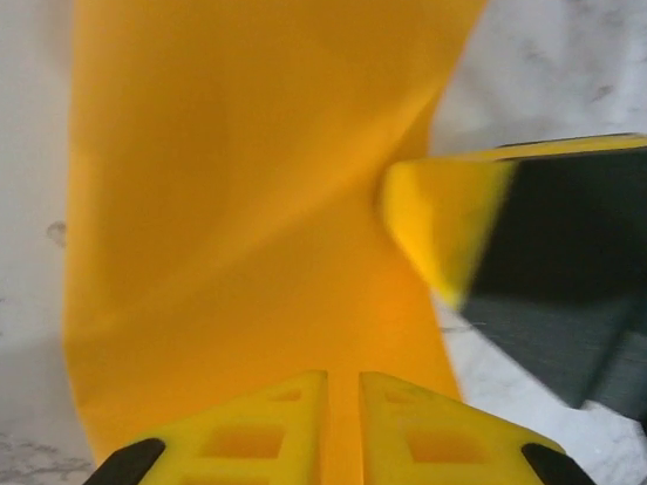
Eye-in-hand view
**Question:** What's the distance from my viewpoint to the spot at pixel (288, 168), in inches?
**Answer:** The camera is 4.3 inches from the spot at pixel (288, 168).

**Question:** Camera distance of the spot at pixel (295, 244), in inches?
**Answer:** About 4.6 inches.

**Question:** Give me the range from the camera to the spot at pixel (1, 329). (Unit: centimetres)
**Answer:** That's 8.1 centimetres.

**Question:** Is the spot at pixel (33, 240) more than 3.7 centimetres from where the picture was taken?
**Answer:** yes

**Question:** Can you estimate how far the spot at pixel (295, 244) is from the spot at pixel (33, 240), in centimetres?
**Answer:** 5.6 centimetres

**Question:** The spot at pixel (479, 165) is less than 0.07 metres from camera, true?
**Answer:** no

